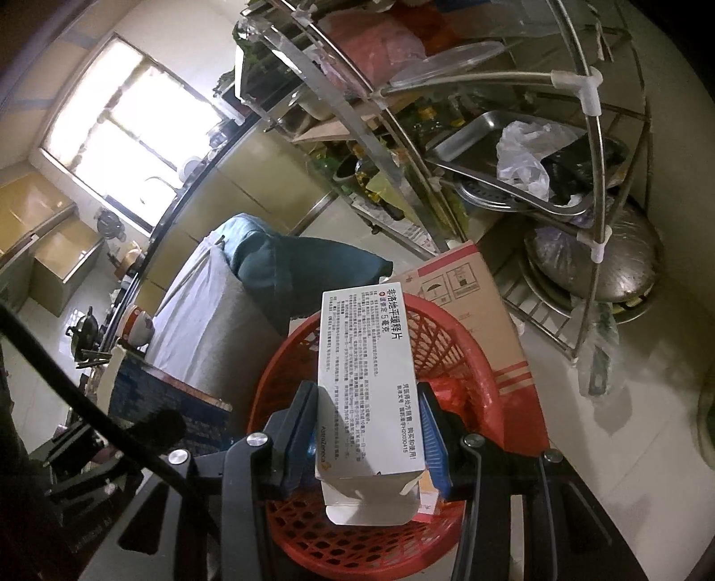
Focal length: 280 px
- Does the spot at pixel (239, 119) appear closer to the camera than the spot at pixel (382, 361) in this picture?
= no
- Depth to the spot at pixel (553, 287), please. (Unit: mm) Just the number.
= 469
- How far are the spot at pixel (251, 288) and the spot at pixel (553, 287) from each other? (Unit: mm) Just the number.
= 557
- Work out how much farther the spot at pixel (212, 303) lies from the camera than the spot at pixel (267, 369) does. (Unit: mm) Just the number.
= 53
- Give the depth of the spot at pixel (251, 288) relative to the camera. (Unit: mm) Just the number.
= 313
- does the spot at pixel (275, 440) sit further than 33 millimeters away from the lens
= yes
